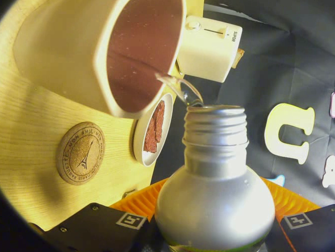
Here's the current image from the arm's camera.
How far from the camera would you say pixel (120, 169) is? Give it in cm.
28.3 cm

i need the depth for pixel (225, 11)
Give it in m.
0.722 m

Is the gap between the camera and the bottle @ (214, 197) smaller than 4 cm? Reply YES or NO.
NO

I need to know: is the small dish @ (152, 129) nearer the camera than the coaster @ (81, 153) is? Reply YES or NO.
NO

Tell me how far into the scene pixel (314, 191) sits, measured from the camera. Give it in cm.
59.1 cm

